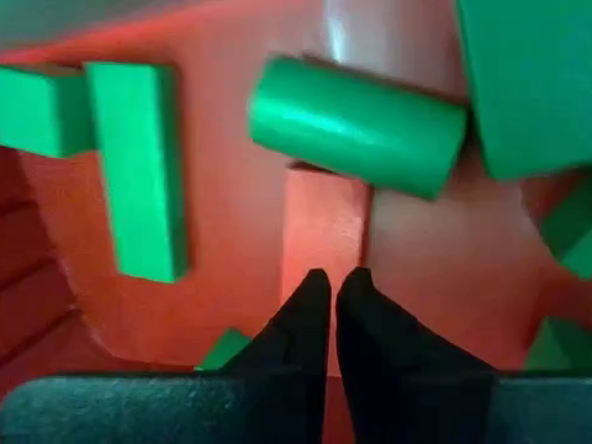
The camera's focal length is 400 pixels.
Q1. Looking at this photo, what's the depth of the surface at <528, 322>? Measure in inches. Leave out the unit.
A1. 6.1

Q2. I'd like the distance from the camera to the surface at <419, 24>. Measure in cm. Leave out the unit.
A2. 13.3

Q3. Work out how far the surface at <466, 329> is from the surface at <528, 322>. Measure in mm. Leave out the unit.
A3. 23

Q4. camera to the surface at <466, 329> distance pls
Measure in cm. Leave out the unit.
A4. 16.3

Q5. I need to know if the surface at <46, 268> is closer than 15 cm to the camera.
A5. no

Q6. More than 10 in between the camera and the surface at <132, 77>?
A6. no

